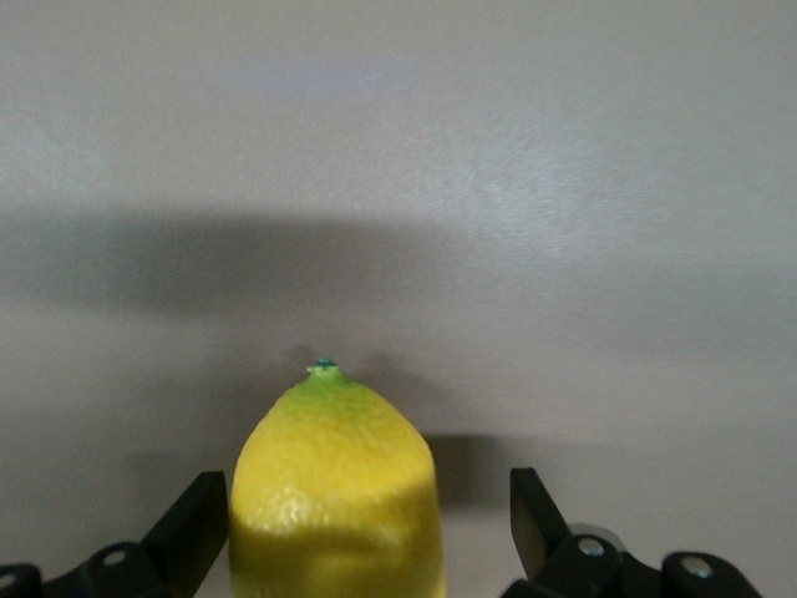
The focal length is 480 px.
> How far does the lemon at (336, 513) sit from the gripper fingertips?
Approximately 52 mm
